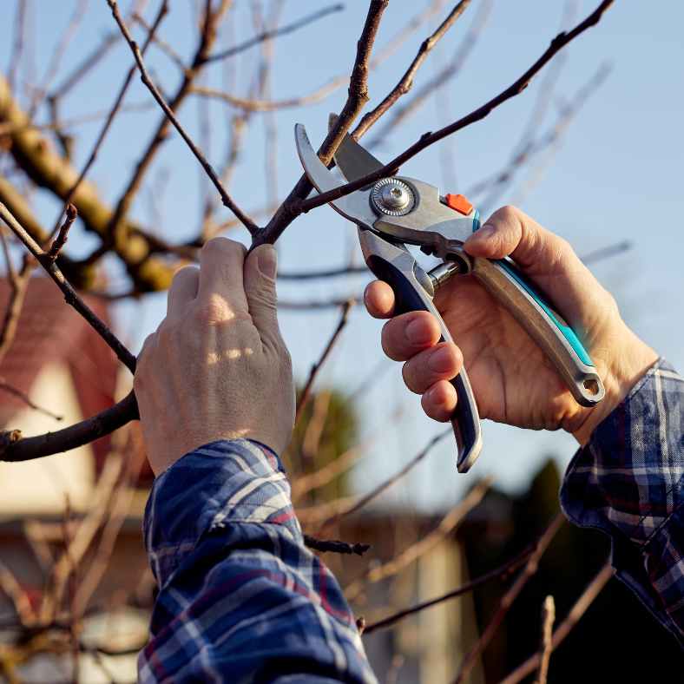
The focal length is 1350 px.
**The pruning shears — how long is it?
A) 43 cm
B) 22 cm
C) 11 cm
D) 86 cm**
B

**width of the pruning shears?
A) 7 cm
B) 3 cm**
A

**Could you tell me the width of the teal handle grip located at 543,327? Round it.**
2 cm

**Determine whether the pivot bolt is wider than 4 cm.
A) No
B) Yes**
A

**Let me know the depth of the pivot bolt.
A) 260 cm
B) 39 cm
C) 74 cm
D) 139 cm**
C

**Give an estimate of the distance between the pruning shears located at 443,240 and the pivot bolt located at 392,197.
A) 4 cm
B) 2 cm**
A

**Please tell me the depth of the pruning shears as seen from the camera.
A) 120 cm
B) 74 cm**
B

